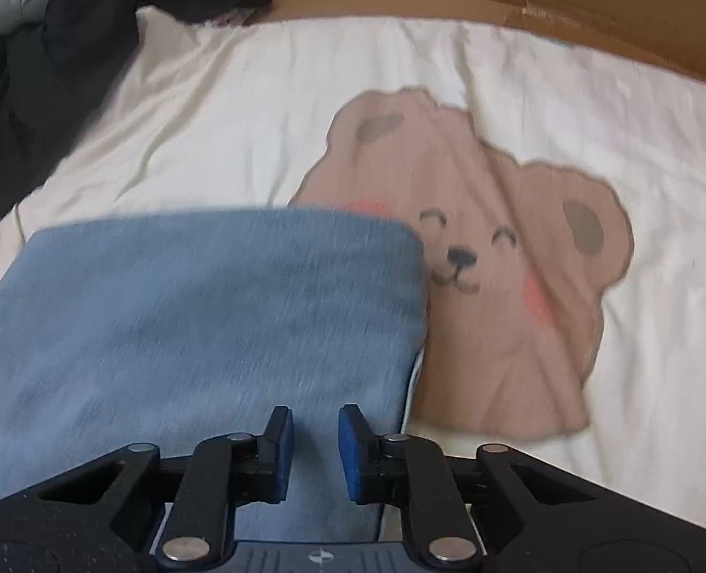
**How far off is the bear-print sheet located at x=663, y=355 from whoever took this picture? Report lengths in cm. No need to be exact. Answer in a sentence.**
Along the camera's viewing axis, the bear-print sheet located at x=663, y=355 is 20 cm out.

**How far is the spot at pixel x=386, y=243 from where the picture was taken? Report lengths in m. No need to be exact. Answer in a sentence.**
Along the camera's viewing axis, the spot at pixel x=386, y=243 is 0.20 m out.

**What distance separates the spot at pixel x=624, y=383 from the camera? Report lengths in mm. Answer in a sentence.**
Relative to the camera, the spot at pixel x=624, y=383 sits at a depth of 197 mm.

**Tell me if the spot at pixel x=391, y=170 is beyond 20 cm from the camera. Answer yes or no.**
yes

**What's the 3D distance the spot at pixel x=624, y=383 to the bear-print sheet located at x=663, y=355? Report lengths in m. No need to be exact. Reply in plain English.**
Straight-line distance, the spot at pixel x=624, y=383 to the bear-print sheet located at x=663, y=355: 0.03 m.

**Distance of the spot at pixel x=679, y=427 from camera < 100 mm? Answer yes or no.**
no

